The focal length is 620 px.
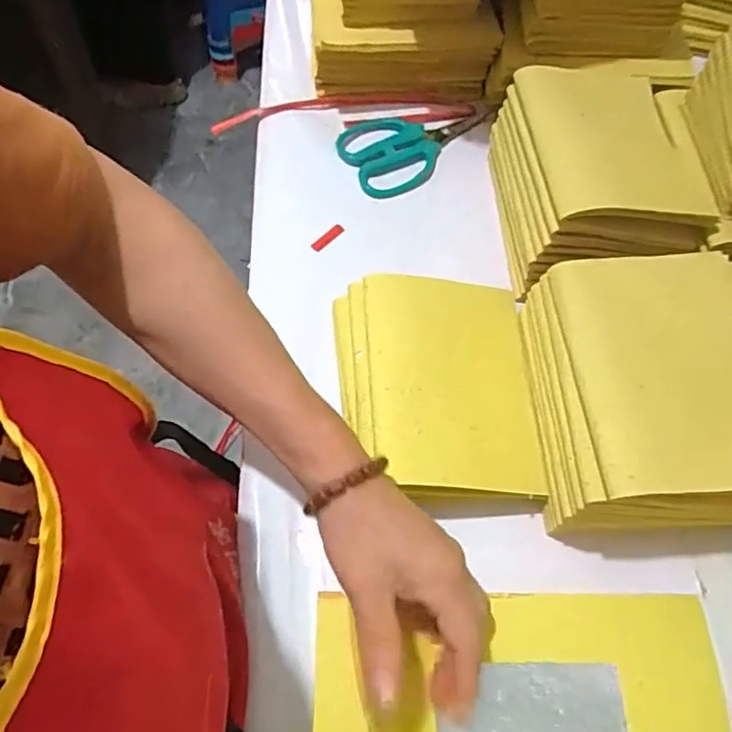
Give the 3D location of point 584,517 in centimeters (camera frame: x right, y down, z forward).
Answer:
(14.4, 10.0, 41.6)

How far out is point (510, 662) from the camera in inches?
14.53

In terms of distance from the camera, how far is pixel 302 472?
0.32 meters

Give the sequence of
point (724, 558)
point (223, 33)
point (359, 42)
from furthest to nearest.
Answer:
1. point (223, 33)
2. point (359, 42)
3. point (724, 558)

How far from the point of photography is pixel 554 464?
0.39 m

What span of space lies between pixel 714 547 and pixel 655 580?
0.05 m

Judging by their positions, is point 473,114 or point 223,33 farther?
point 223,33

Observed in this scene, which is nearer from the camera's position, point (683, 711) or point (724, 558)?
point (683, 711)

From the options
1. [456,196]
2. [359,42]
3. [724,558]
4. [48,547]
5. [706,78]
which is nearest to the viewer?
[48,547]

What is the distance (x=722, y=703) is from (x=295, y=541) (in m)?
0.26

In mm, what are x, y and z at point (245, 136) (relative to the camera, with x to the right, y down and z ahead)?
(-358, -678, 1819)

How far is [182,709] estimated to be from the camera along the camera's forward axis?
226 mm

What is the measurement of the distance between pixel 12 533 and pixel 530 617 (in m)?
0.31

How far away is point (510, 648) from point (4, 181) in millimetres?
353

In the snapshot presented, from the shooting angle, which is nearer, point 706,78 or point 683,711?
point 683,711

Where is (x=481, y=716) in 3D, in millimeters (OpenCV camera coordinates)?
(65, 197, 355)

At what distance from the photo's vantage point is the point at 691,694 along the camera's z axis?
36.2 centimetres

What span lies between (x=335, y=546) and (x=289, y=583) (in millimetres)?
105

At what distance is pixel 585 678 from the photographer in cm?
36.6

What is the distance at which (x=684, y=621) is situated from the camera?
377 millimetres

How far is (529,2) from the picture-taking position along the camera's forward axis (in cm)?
50.0

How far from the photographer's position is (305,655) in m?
0.38

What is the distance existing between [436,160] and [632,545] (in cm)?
36.3
